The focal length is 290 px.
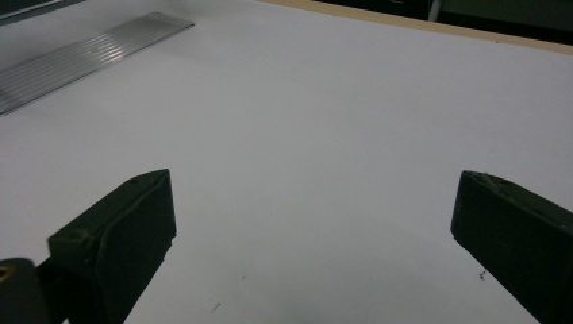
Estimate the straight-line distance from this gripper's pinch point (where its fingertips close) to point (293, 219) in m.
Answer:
0.074

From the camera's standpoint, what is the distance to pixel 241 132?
0.239 metres

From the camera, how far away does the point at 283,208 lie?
0.612ft

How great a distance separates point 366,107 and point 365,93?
0.069ft

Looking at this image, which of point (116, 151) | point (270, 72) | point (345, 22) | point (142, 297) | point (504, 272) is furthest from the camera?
point (345, 22)

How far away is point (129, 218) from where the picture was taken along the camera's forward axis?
65 millimetres

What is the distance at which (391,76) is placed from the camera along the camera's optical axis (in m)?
0.291

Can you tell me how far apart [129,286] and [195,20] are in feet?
1.396

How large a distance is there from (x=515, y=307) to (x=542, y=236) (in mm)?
107

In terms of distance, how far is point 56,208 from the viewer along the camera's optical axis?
193 millimetres

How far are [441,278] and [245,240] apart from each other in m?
0.107

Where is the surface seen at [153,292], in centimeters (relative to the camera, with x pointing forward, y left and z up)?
(15.3, 6.9, -6.8)

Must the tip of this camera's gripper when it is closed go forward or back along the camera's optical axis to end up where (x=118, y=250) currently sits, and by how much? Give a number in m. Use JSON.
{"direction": "back", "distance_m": 0.051}

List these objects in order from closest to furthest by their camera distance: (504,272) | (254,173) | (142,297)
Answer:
(504,272), (142,297), (254,173)

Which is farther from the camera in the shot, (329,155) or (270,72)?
(270,72)

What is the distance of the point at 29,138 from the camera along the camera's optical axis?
245 mm

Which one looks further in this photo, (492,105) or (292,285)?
(492,105)

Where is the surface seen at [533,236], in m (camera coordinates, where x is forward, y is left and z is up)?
(0.068, -0.057, -0.018)

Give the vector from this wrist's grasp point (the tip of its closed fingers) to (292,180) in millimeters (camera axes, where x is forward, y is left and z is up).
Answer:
(90, 4, -6)

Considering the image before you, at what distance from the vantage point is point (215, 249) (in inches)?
6.64

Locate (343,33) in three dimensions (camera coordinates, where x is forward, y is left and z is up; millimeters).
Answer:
(366, -72, 161)

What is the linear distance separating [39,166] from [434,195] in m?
0.285

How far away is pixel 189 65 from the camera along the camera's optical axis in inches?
12.69

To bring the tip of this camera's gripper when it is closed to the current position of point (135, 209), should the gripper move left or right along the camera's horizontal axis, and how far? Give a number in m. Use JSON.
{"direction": "left", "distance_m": 0.044}

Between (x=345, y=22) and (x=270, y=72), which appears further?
(x=345, y=22)

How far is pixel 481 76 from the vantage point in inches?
11.14

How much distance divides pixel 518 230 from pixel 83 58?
42.1 centimetres
